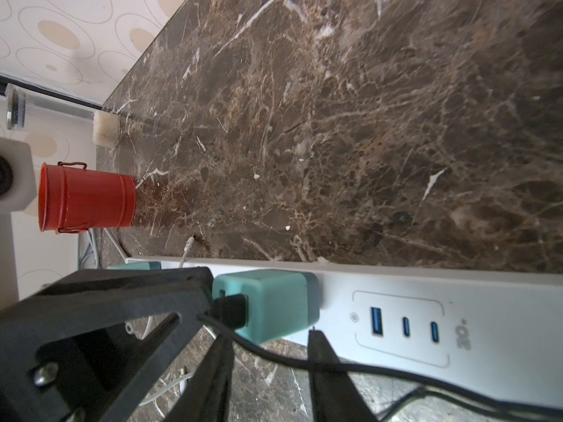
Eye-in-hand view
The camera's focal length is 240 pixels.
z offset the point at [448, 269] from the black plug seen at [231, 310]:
2.1 cm.
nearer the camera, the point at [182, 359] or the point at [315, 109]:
The point at [315, 109].
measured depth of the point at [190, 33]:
30.0 cm.
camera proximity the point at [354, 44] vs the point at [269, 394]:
The point at [354, 44].
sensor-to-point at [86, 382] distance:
9.6 cm.
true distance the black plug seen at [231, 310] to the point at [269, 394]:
14.3 cm.
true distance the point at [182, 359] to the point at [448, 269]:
30.6 cm.
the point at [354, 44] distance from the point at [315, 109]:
4.5 cm.
